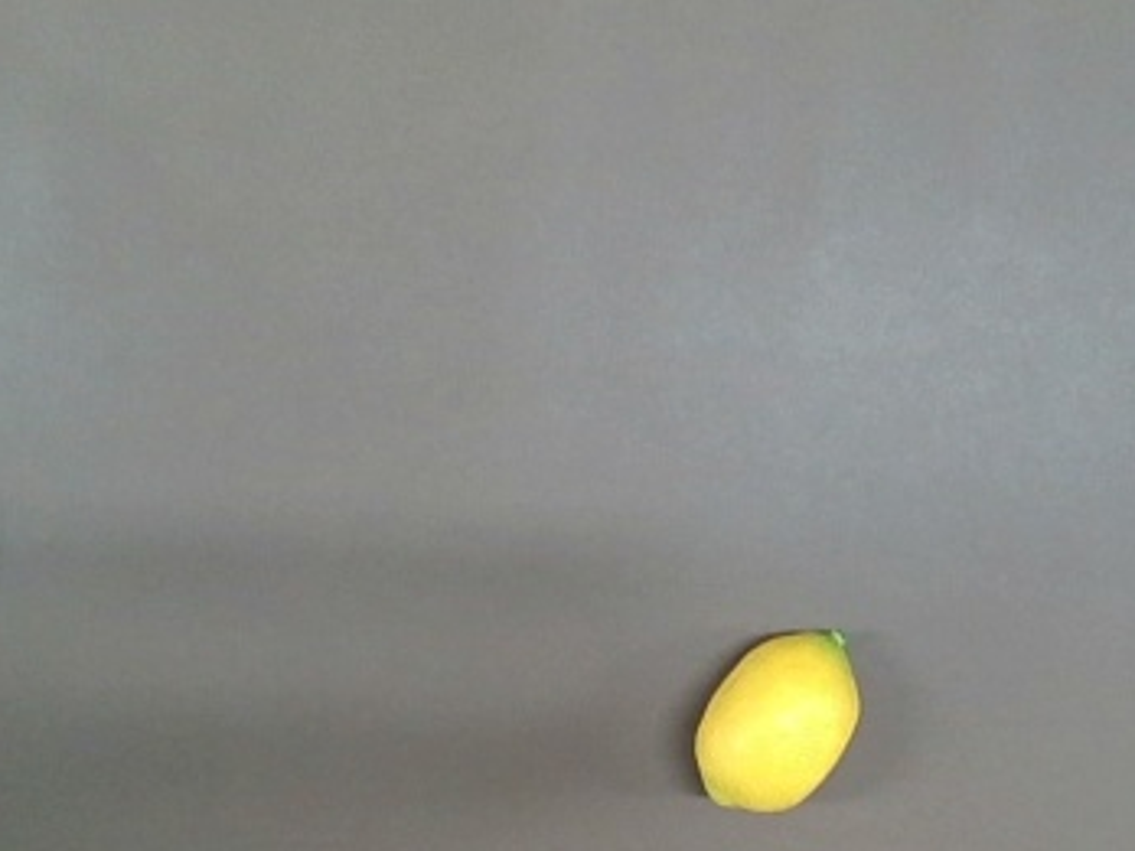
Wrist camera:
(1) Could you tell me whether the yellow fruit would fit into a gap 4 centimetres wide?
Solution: No.
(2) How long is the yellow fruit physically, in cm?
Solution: 9.0 centimetres.
